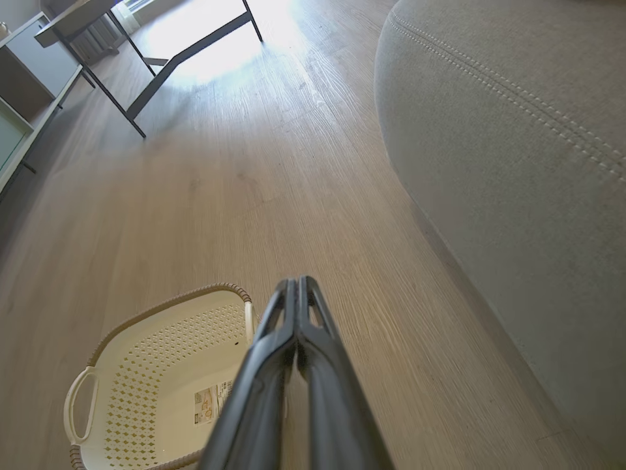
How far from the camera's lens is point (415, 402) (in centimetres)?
43.4

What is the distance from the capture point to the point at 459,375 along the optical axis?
0.435 m

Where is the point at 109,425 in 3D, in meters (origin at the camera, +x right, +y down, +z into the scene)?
(-0.305, 0.287, 0.464)

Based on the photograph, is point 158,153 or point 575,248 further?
point 158,153

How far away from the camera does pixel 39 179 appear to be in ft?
4.993

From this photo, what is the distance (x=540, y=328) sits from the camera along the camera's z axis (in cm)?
27.1

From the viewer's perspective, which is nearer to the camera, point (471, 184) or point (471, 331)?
point (471, 184)

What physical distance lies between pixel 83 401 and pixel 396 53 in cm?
62.4

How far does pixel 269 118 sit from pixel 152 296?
0.631 m

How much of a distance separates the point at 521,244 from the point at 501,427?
0.267 metres

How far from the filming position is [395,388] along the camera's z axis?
0.452m

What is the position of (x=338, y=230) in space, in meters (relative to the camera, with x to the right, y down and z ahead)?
(0.052, -0.010, 0.655)

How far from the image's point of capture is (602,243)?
0.596ft

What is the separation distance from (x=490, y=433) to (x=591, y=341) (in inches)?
9.57

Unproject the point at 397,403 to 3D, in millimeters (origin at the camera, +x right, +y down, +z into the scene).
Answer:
(113, 225, 441)

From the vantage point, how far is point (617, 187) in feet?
0.557

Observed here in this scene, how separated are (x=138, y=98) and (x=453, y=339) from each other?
4.640ft

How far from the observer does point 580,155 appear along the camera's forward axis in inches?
7.31

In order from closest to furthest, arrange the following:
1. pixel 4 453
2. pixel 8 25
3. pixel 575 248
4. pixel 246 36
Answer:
pixel 575 248 < pixel 4 453 < pixel 246 36 < pixel 8 25

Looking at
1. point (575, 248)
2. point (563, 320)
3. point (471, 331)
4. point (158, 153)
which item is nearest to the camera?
point (575, 248)

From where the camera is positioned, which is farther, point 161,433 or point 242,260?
point 242,260

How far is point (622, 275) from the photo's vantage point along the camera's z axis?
6.87 inches

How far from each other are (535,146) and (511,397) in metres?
0.331
